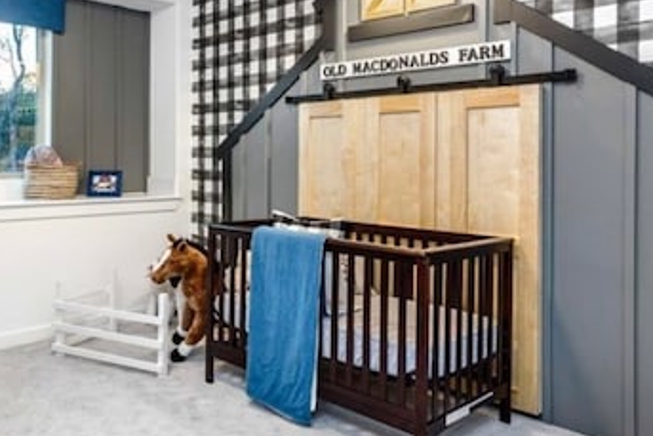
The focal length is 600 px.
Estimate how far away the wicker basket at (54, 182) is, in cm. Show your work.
Opposite edges: (23, 182), (79, 182)
Actual span ≈ 35.8 cm
Span in pixels = 79 - 23 = 56 px
Depth = focal length * actual span / span in pixels = 600 * 35.8 / 56 = 383.6 cm
